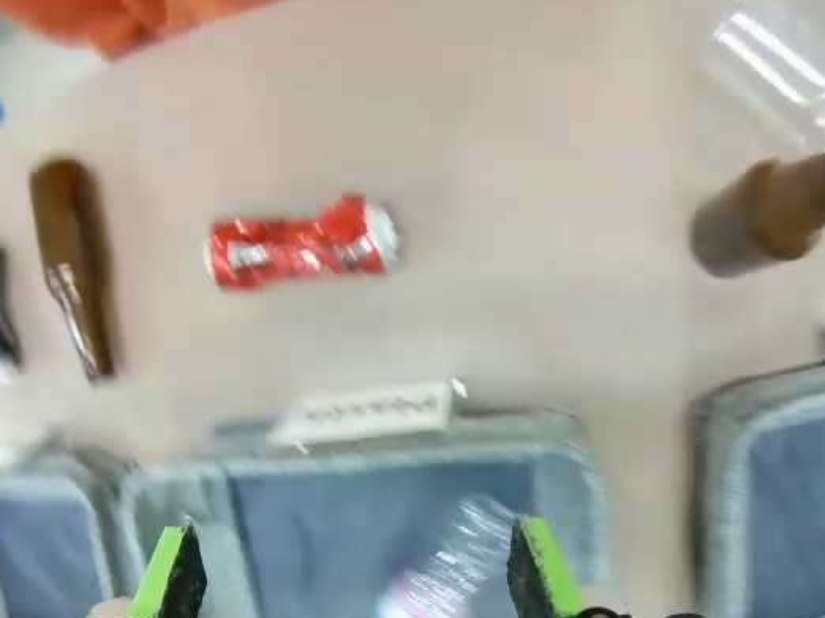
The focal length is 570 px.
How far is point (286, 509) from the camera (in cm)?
42.1
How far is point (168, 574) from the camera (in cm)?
11.5
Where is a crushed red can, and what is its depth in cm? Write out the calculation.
Location: (302, 248)
Edge pixels: (205, 255), (395, 231)
Size in the image = √((395 - 205)² + (255 - 231)²) = 192 px
Actual size ≈ 12.8 cm
Depth = focal length · actual size / size in the image = 570 · 12.8 / 192 = 38.0 cm
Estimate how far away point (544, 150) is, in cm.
34.8
